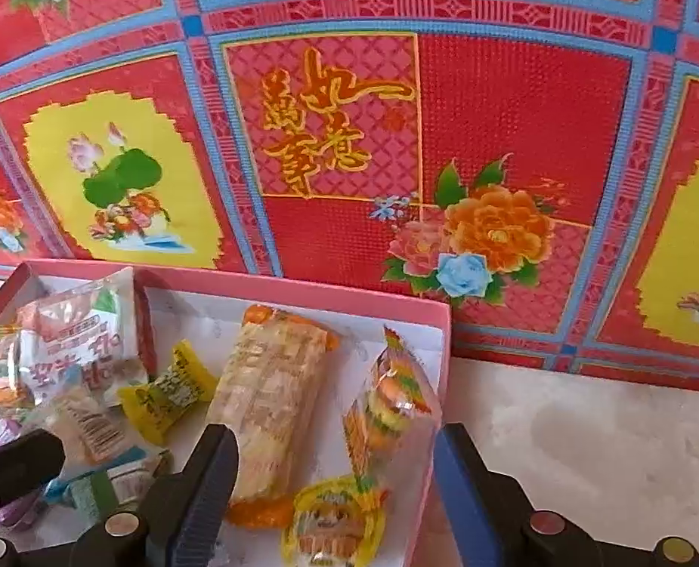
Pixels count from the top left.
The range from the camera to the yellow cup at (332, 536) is 14.1 cm.
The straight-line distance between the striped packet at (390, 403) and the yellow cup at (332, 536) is 5.1 cm.
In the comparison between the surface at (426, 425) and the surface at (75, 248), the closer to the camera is the surface at (426, 425).
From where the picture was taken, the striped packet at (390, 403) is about 15.5 cm away.
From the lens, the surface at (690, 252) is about 13.9 cm away.
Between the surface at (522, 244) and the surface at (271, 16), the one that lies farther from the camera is the surface at (522, 244).
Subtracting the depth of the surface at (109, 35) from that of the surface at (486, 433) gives 4.6 cm.
